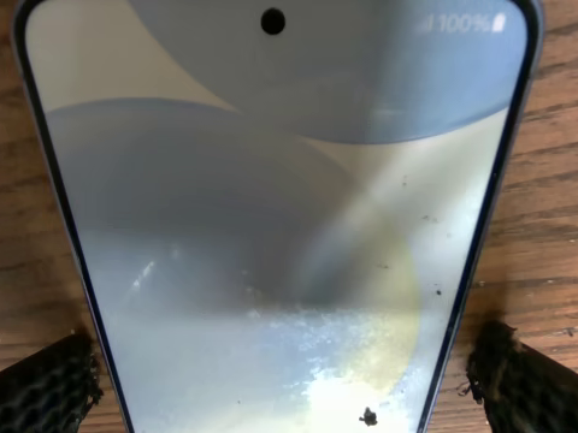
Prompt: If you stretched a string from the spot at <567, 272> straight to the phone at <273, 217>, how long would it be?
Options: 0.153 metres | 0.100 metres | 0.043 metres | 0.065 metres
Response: 0.065 metres

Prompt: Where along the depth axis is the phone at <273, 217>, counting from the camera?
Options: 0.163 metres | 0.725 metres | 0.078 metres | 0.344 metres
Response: 0.078 metres

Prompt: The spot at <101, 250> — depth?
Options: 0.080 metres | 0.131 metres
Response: 0.080 metres

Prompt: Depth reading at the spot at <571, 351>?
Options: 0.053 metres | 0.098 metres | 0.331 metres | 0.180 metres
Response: 0.098 metres

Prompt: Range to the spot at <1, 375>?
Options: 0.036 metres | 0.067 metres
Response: 0.067 metres

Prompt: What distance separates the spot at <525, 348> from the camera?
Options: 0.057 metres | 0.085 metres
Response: 0.085 metres

